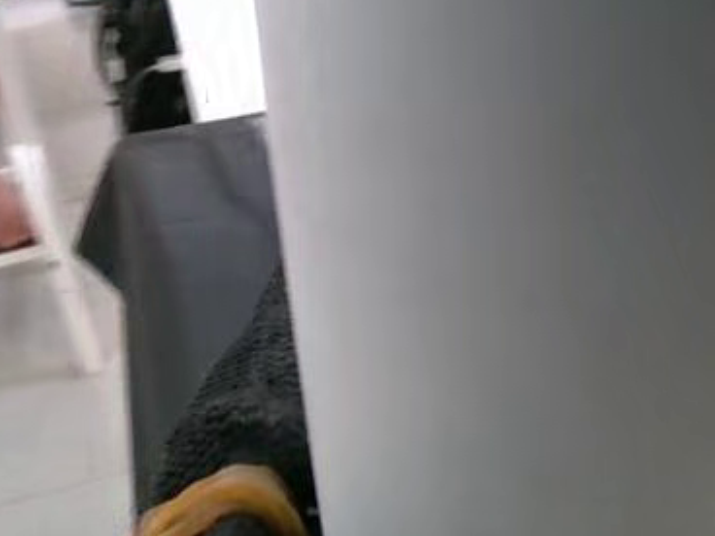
3D distance between the spot at (622, 224) and the spot at (478, 503) = 0.027 m
sensor-to-spot at (478, 503) distance = 0.063 m
depth reading for the spot at (616, 41) = 0.042 m
camera depth of the spot at (498, 461) = 0.060 m
camera-to-spot at (622, 224) distance = 0.047 m
camera range to the spot at (694, 290) = 0.048 m
the spot at (408, 461) depth from viewpoint = 0.063 m
camera range to the spot at (690, 395) = 0.053 m
